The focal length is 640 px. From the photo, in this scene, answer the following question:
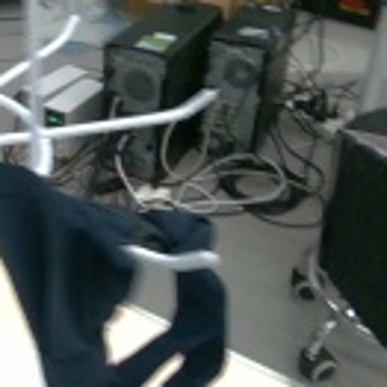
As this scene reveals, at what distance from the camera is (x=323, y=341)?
125.5 cm

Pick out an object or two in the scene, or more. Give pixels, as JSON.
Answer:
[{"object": "dark tie", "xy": [101, 311]}]

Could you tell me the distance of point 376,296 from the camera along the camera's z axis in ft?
0.323

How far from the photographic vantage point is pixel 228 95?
169.8cm

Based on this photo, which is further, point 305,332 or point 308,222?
point 308,222

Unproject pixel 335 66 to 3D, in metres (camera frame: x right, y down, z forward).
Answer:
(0.470, -0.445, 2.381)

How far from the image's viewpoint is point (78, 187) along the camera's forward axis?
162.1 cm

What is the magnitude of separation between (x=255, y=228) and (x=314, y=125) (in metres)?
0.538

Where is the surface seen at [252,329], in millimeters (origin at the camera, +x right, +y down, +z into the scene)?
(102, 258, 1315)

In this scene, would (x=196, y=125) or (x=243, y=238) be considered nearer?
(x=243, y=238)

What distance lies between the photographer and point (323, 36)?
8.563 ft

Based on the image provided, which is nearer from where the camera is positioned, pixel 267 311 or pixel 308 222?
pixel 267 311

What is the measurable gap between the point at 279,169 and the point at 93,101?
504mm

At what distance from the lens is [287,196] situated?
1678mm

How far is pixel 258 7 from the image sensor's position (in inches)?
72.10

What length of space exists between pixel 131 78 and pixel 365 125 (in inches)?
23.60

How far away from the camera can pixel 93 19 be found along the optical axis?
253.2cm

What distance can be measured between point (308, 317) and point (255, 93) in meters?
0.587
